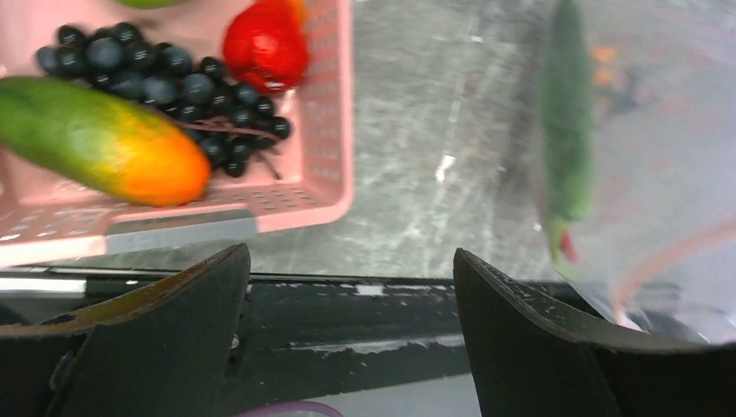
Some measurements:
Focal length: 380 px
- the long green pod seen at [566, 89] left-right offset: Right 18.5cm.
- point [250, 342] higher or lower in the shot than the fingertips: Lower.
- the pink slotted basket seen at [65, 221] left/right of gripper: Left.
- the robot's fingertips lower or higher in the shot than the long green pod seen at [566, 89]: Lower.
